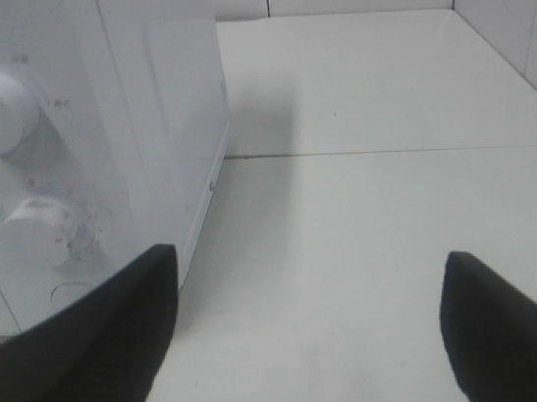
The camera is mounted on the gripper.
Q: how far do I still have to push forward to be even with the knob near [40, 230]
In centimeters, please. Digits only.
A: 12.7
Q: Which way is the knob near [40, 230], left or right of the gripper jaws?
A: left
